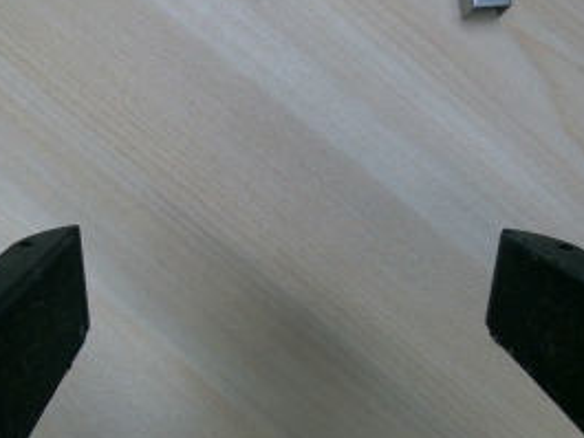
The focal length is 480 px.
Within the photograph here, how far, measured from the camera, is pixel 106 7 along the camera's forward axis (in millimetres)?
151

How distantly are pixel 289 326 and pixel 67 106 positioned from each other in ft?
0.323

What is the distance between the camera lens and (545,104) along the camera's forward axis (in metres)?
0.163

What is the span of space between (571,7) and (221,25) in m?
0.117

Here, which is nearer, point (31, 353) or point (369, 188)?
point (31, 353)

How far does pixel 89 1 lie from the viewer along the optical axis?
0.151 metres

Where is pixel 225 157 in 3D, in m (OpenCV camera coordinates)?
(-0.021, -0.019, 0.150)

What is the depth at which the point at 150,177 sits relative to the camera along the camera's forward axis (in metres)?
0.146

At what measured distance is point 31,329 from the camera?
7.0 cm

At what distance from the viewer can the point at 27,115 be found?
5.69 inches

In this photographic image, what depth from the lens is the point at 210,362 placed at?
14.2 centimetres

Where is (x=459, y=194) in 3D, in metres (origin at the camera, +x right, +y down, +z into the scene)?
(0.052, -0.008, 0.157)

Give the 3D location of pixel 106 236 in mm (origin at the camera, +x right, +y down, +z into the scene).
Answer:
(-57, 5, 143)

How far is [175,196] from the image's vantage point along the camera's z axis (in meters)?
0.147

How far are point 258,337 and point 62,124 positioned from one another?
91mm

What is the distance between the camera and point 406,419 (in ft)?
0.483

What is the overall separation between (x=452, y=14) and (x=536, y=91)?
1.46 inches

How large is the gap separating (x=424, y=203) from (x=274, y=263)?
0.051m

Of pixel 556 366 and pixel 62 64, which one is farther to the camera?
pixel 62 64

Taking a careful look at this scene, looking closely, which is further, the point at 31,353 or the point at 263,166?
the point at 263,166

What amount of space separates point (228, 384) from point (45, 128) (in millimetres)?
98
